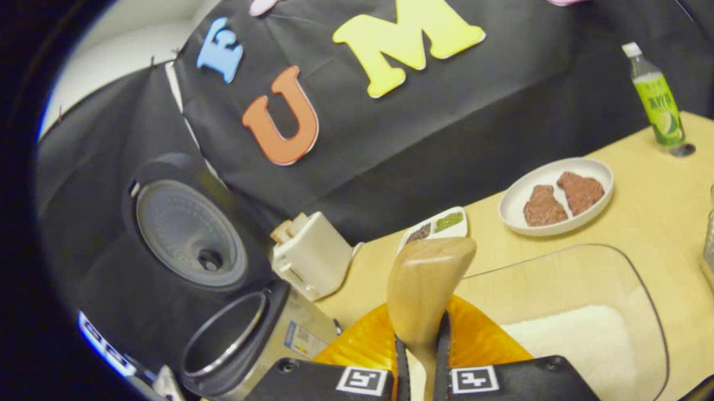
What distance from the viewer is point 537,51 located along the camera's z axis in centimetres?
40.1

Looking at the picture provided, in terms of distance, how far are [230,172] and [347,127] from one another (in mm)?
565

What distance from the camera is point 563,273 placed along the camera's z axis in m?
0.22

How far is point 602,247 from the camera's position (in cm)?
20.6

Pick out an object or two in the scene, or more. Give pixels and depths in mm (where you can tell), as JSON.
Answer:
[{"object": "wooden spoon", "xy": [425, 286], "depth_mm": 90}, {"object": "clear rice container", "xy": [630, 319]}, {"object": "green bottle", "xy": [655, 100]}, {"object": "rice cooker", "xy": [240, 339]}]

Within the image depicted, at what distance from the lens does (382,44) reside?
23.12 inches

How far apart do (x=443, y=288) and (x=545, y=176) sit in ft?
1.55

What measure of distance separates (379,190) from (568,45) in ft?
2.24

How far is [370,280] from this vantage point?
0.52 m

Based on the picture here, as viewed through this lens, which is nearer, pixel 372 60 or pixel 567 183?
pixel 567 183

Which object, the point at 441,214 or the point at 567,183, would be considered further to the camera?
the point at 441,214

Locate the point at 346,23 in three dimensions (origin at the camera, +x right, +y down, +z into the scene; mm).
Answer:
(-74, -582, 598)

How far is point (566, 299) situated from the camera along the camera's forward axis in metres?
0.19

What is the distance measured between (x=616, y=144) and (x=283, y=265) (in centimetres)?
81.8

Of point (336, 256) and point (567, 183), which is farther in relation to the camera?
point (336, 256)

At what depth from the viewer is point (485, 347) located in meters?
0.08

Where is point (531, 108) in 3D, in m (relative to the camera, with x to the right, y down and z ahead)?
(0.396, -0.252, 0.474)

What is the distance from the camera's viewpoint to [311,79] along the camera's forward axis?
0.71 meters
